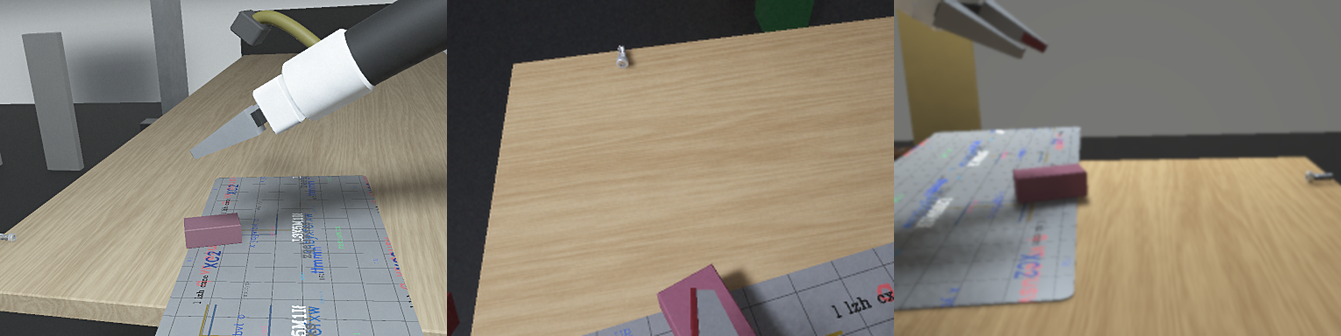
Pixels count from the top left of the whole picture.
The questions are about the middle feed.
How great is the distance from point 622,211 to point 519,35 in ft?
6.269

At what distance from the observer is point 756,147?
1.102 ft

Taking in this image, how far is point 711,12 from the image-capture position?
1.987m

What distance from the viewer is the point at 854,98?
1.199ft

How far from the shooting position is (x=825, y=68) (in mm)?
394

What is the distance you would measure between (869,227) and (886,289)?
4.6 cm

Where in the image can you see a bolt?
[622, 59]

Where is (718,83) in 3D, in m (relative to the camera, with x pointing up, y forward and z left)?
(0.084, 0.388, -0.048)

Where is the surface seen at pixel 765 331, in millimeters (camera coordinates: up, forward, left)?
(-101, 245, -59)

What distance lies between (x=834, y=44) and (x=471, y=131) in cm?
149.0

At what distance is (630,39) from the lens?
1885mm

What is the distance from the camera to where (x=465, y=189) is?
139.9cm

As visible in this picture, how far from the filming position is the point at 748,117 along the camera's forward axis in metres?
0.358

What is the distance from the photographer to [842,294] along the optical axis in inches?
10.06

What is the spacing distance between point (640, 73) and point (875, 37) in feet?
0.846
